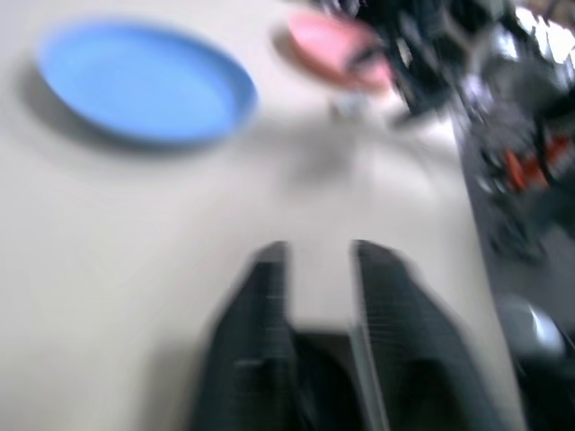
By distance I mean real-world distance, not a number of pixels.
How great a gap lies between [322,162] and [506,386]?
0.800 ft

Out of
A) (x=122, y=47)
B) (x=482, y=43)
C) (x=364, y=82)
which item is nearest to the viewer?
(x=482, y=43)

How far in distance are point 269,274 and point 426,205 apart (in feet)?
1.102

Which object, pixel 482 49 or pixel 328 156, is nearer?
pixel 482 49

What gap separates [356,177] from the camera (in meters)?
0.365

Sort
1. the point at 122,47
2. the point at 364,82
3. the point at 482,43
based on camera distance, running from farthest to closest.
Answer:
the point at 364,82, the point at 122,47, the point at 482,43

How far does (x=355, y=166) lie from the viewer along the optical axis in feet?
1.239

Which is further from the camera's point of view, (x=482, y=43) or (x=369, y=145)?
(x=369, y=145)

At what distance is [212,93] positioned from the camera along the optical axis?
37.1cm

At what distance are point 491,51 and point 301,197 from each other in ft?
0.658

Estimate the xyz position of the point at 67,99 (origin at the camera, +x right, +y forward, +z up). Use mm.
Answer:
(-168, 266, 92)

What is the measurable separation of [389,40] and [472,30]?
0.068m

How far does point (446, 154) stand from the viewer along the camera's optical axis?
1.529ft

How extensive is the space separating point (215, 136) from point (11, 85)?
172mm

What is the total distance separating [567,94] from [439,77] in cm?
12.0

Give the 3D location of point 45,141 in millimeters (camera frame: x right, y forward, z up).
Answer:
(-183, 263, 59)

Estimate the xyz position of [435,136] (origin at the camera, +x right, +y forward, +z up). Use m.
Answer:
(0.205, 0.489, 0.114)

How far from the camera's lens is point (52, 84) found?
0.274 metres

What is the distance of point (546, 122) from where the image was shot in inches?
13.41

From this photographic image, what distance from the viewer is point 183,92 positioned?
35.6 centimetres

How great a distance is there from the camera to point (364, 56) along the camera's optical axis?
325mm

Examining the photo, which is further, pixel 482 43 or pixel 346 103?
pixel 346 103

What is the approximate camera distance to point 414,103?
32.8 cm
